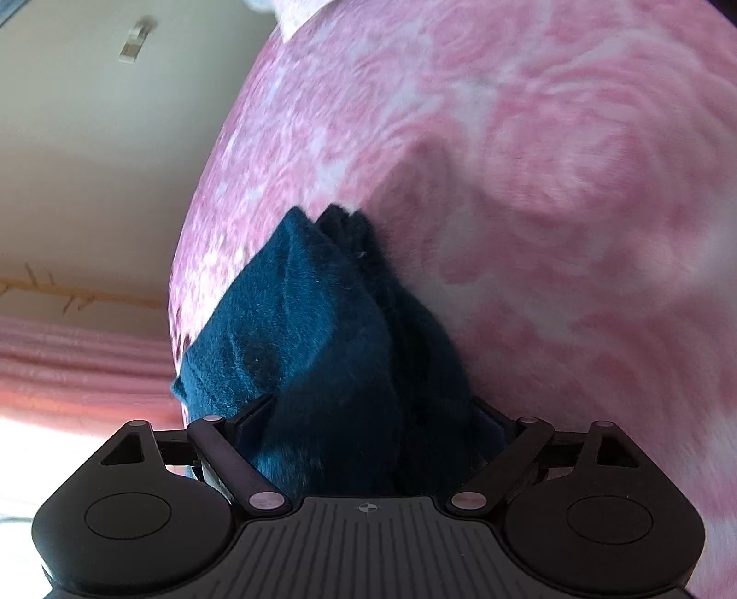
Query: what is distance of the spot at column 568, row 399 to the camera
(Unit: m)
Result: 0.117 m
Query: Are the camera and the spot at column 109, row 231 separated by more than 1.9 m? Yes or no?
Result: no
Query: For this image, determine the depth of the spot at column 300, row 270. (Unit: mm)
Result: 153 mm
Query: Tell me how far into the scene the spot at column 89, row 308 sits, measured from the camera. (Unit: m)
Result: 1.149 m
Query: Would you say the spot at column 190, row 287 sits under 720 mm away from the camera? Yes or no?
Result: yes
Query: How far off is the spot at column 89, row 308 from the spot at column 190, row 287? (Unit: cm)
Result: 108.6 cm
